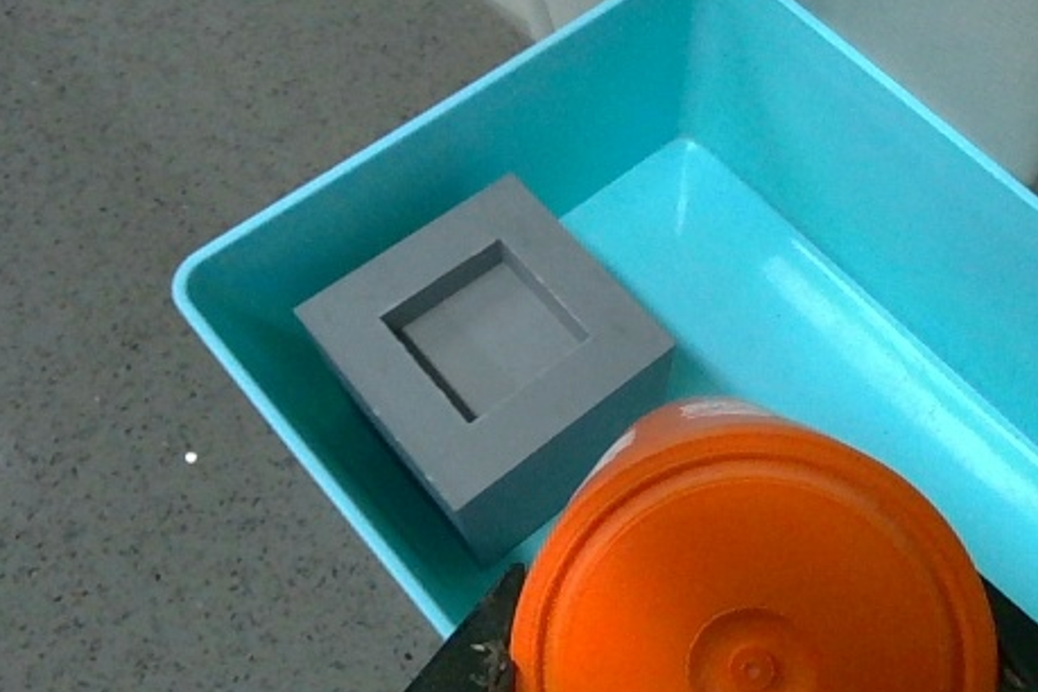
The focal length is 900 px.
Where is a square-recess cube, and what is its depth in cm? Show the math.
Pixel: (482, 340)
Opposite edges: (389, 439), (603, 272)
Size in pixels = √((603 − 389)² + (439 − 272)²) = 271 px
True size ≈ 9.0 cm
Distance from the camera = focal length × true size / size in pixels = 900 × 9.0 / 271 = 29.9 cm
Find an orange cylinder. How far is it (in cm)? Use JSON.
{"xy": [754, 645], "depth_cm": 8.4}
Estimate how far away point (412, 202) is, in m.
0.325
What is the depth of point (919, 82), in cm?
31.3
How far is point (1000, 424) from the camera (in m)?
0.378
